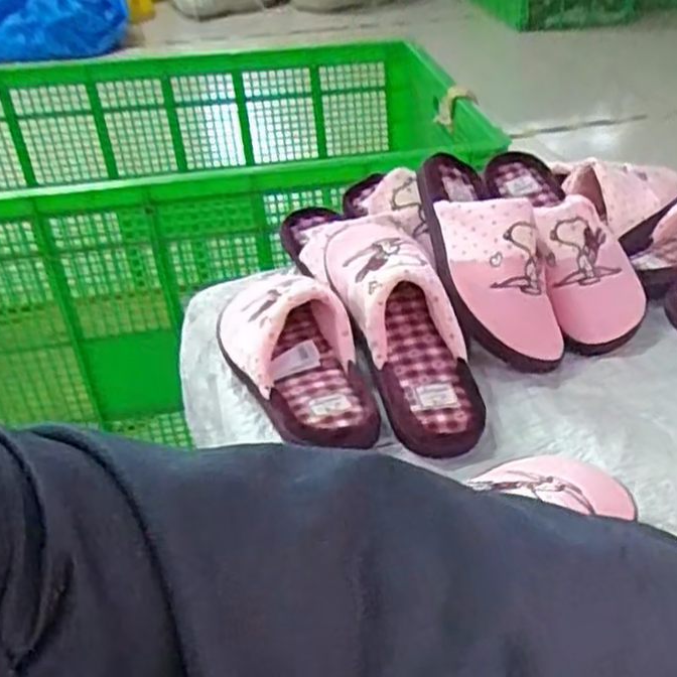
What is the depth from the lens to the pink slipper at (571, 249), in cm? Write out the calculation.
Edges: (515, 151), (617, 348)
True size across the view ≈ 21.3 cm
Size in pixels = √((617 − 515)² + (348 − 151)²) = 222 px
Focal length ≈ 780 px
Distance from the camera = focal length × true size ÷ size in pixels = 780 × 21.3 ÷ 222 = 74.8 cm
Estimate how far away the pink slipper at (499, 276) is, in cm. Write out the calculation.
Edges: (467, 165), (516, 368)
True size across the view ≈ 19.1 cm
Size in pixels = √((516 − 467)² + (368 − 165)²) = 209 px
Distance from the camera = focal length × true size ÷ size in pixels = 780 × 19.1 ÷ 209 = 71.3 cm
